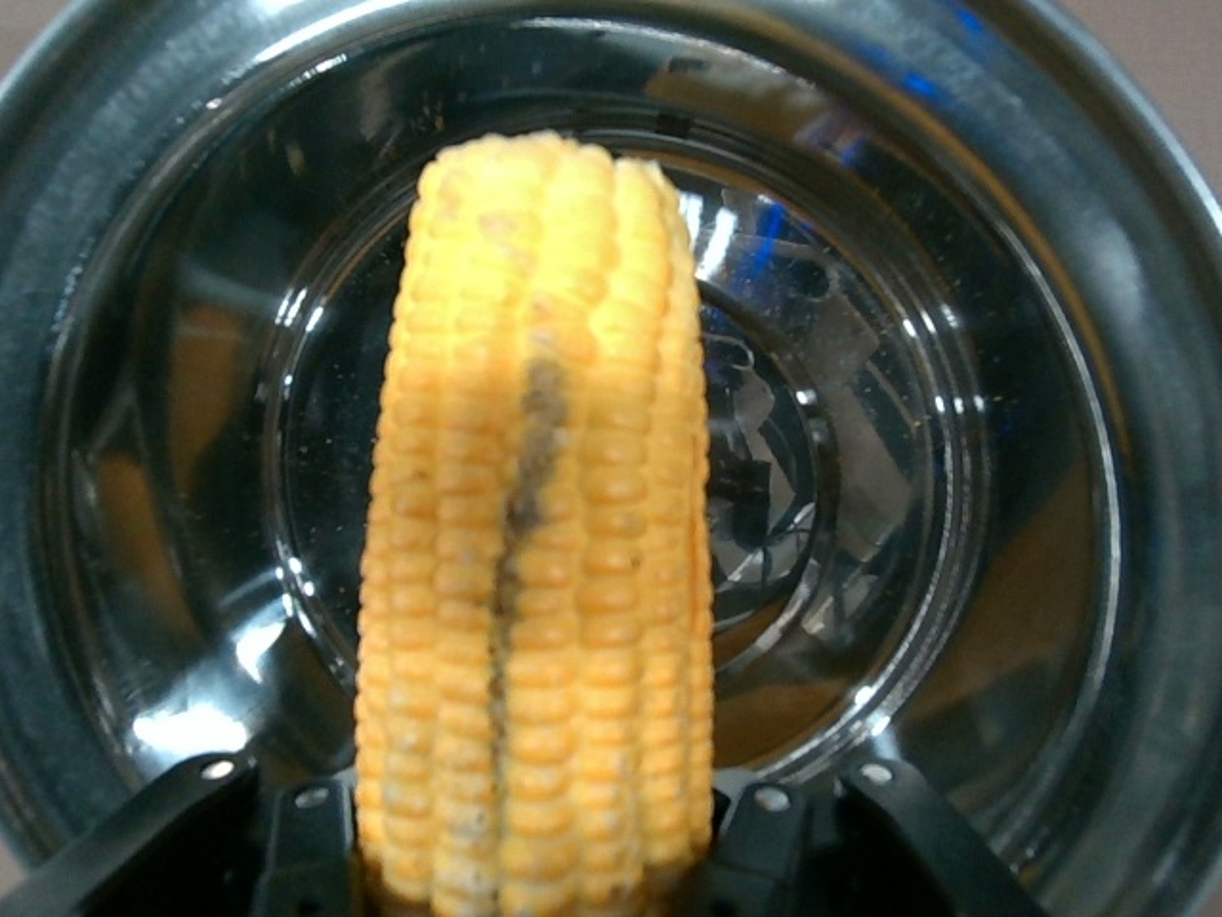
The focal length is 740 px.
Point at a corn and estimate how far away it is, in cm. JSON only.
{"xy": [537, 677], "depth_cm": 8.7}
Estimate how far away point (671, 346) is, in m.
0.096
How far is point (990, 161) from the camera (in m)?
0.162
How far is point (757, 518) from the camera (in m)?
0.215
